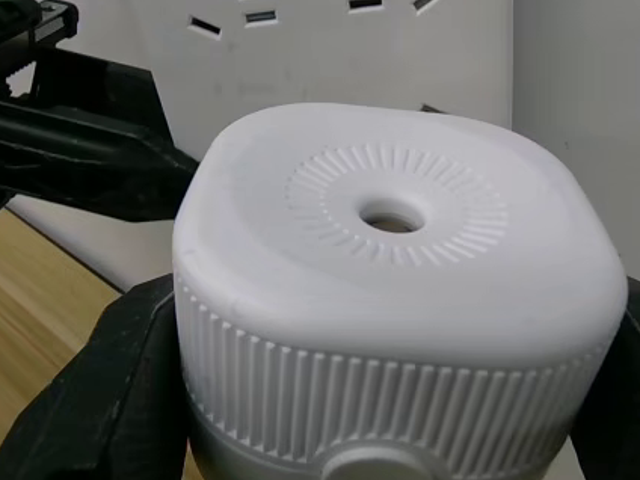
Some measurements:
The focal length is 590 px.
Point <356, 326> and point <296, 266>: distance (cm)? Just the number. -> 1
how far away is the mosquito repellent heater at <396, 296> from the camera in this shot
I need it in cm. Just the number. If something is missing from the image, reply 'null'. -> 6
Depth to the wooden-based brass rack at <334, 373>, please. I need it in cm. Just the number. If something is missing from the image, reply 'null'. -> null
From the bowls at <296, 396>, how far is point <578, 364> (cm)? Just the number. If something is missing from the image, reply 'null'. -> null
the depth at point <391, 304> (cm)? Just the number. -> 6
